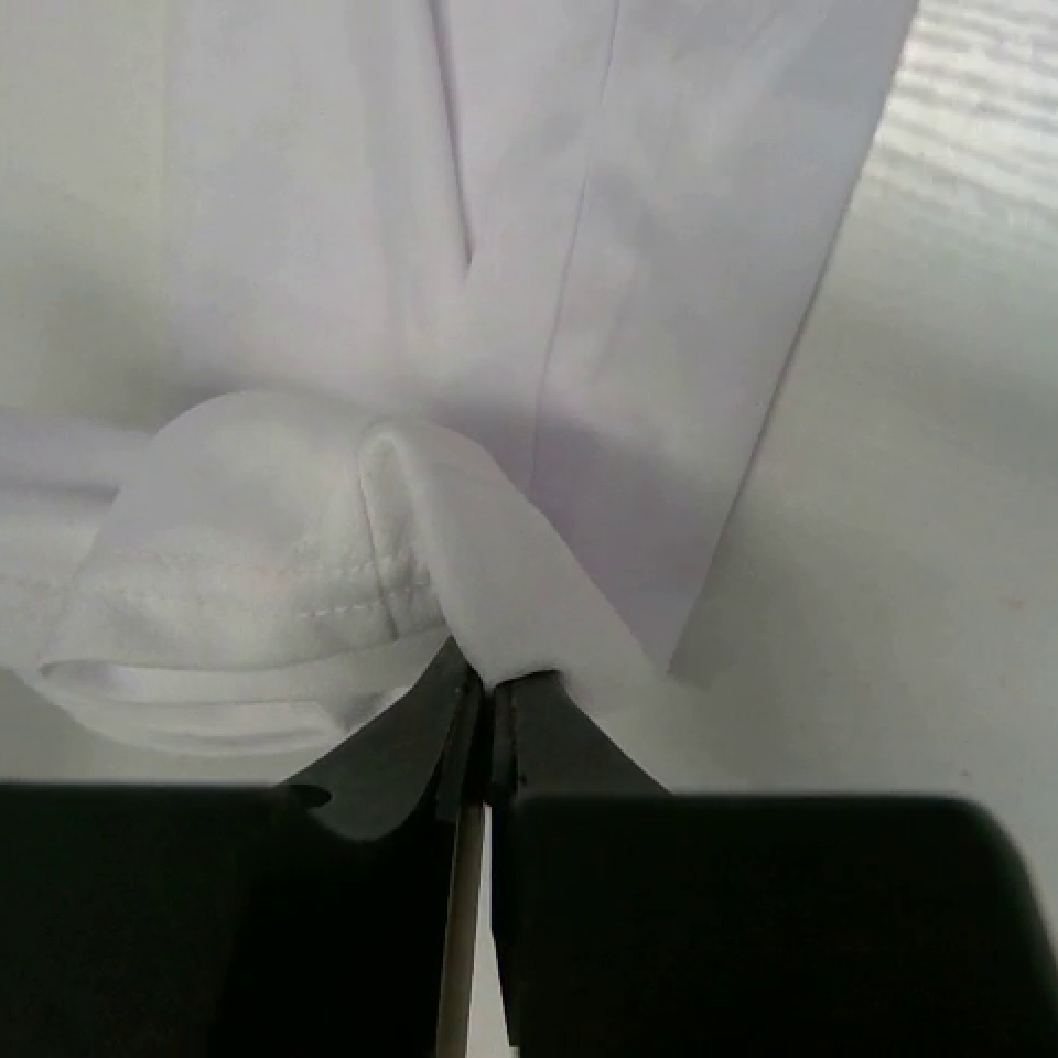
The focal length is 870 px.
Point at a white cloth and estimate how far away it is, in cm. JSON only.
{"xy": [230, 583], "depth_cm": 14.4}
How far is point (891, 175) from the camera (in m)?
0.196
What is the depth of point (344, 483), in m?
0.147
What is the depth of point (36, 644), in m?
0.162
